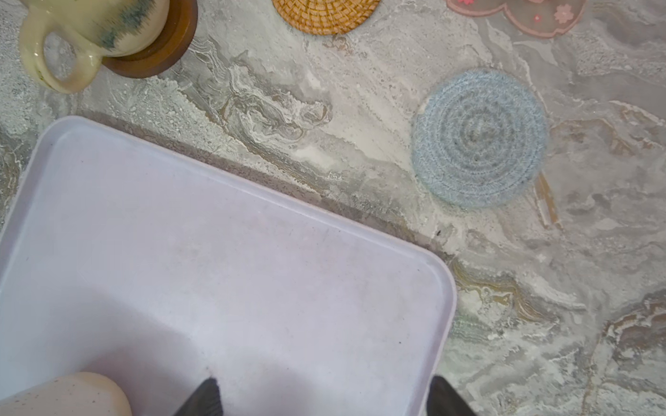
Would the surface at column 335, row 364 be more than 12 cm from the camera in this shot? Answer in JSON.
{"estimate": true}

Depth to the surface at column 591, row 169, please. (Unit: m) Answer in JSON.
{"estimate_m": 0.264}

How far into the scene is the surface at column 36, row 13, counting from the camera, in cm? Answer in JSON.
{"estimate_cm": 20.9}

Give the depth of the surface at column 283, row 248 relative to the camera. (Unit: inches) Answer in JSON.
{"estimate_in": 10.5}

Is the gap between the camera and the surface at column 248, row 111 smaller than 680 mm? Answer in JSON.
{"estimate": true}

